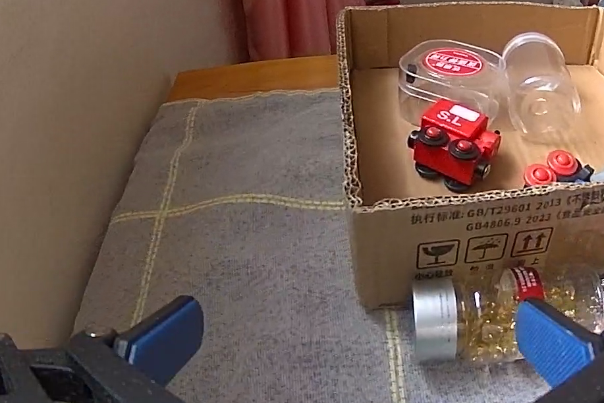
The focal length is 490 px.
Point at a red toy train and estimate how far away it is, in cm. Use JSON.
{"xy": [454, 148], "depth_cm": 28.7}
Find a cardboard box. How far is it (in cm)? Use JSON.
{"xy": [410, 229], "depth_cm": 21.5}
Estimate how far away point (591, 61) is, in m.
0.436
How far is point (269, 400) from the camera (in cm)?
22.0
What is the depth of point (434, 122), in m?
0.304
